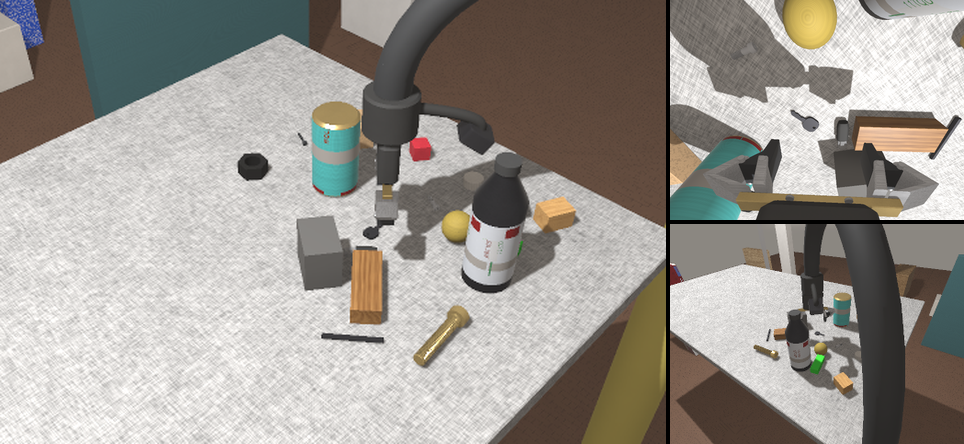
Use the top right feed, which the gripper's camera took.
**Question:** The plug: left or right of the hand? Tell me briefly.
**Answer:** Right.

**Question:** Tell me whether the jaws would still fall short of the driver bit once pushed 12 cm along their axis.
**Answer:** no

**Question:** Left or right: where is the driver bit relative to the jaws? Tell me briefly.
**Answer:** Right.

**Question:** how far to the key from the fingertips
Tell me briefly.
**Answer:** 6.7 cm, roughly.

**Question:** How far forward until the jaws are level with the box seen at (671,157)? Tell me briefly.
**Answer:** Close to 3.6 cm.

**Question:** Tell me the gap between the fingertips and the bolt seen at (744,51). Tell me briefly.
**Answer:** Around 12.0 cm to the bolt seen at (744,51).

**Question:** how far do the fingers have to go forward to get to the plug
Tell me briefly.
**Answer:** The plug: 5.5 cm.

